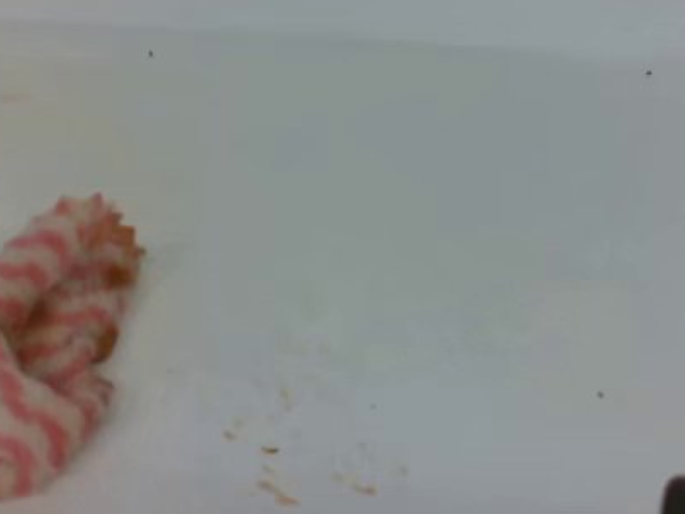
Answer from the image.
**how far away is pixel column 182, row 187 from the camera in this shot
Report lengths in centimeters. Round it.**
Somewhere near 50 cm.

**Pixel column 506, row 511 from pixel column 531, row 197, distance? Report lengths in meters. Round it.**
Best guess: 0.21 m.

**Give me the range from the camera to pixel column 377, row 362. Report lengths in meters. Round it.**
Depth: 0.41 m.

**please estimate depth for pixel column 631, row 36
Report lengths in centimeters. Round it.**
Estimated at 68 cm.

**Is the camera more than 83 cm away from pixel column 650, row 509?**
no

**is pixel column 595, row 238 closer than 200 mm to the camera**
no

